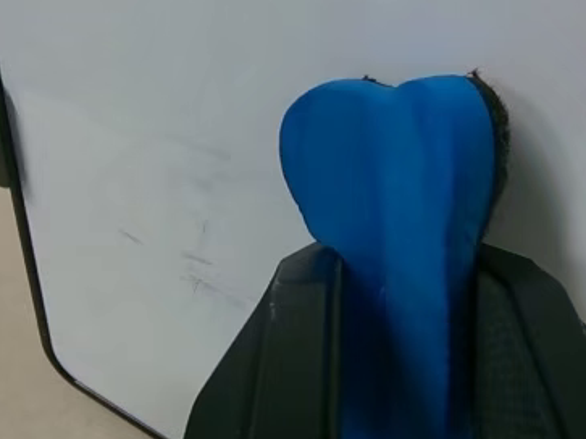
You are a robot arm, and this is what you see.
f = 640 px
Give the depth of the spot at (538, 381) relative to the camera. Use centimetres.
6.5

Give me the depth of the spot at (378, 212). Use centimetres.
8.5

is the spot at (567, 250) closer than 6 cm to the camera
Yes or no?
No.

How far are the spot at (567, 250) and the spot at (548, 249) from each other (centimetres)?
0.3

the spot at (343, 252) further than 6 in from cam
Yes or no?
No.

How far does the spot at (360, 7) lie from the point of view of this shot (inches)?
4.1

